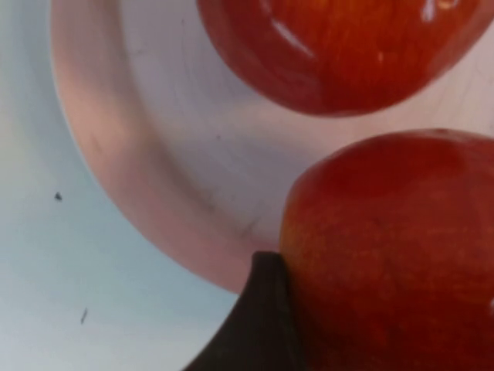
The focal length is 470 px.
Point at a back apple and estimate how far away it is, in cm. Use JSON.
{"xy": [340, 46], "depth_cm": 10.1}
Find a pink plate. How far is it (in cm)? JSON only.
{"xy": [155, 154], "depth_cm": 18.2}
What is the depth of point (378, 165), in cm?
9.9
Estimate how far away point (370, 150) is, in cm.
10.5
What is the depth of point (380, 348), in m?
0.084
